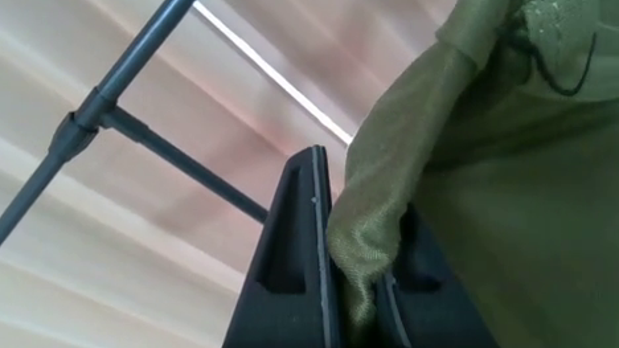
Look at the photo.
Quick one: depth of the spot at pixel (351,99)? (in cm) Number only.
76.6
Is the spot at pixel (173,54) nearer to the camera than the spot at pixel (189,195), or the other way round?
spot at pixel (173,54)
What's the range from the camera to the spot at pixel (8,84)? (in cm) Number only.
64.6
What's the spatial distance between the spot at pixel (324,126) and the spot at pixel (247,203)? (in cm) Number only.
30.6
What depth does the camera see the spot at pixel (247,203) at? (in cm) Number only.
52.1
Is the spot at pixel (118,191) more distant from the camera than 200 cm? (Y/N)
N
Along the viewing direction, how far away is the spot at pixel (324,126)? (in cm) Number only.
78.4
